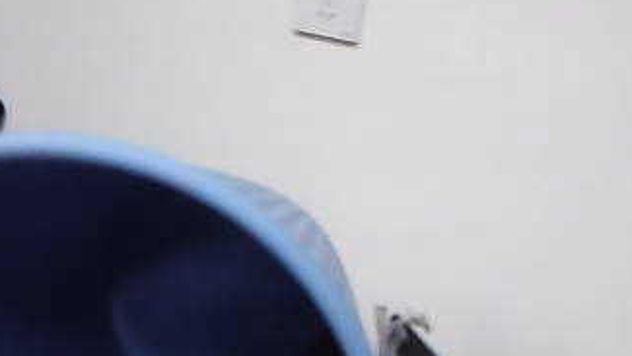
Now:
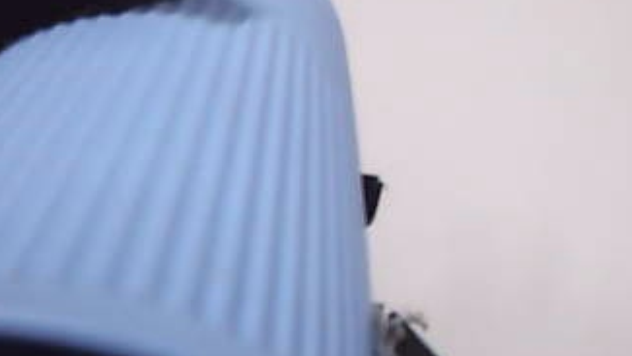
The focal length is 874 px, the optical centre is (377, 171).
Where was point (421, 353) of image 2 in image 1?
on the gripper
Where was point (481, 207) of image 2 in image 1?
[487, 311]
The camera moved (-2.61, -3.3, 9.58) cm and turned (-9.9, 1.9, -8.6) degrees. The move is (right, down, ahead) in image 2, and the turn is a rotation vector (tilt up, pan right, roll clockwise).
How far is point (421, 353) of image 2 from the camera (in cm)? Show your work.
Same point in image 1: it moves with the camera, so can't triangulate
Depth by eye ≈ 11.8 cm
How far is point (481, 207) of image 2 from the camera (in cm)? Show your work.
Same point in image 1: (487, 311)
Lens distortion: small
Without the rotation = (487, 311) rotated by (9.9, -1.9, 8.6) degrees = (446, 172)
Parallax in x = 446 − 481 = -35 px
Pixels from centre = 446 − 377 = 69 px
Depth = (focal length × move right − pixels from centre × move ahead) / parallax = (874 × (-2.61) − 69 × 9.58) / (-35) = (-2281.14 − 661.02) / (-35) = -2942.16 / (-35) = 84.1 cm
